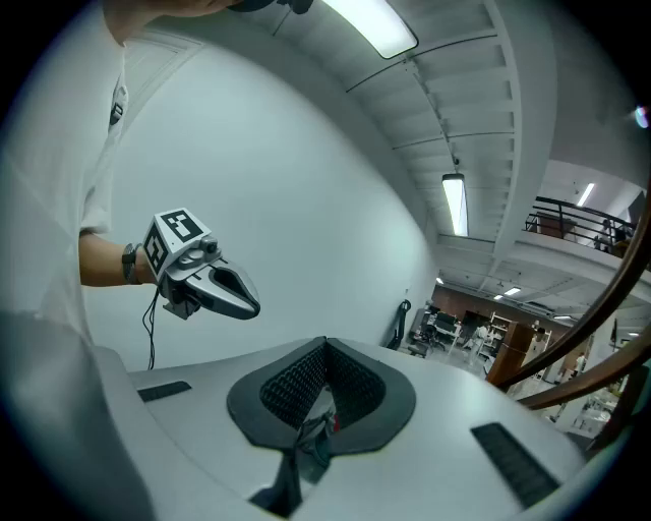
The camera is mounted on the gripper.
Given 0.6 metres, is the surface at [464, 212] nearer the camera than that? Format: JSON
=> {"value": false}
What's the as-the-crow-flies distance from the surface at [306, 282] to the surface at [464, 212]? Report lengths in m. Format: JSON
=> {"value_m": 1.69}
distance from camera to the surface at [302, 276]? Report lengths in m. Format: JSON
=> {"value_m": 0.97}
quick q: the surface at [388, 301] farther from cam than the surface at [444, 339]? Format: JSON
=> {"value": false}
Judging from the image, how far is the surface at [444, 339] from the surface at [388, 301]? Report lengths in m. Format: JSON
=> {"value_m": 5.18}
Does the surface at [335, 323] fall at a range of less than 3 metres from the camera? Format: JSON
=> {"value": true}
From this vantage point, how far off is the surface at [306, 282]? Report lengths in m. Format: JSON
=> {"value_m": 0.99}
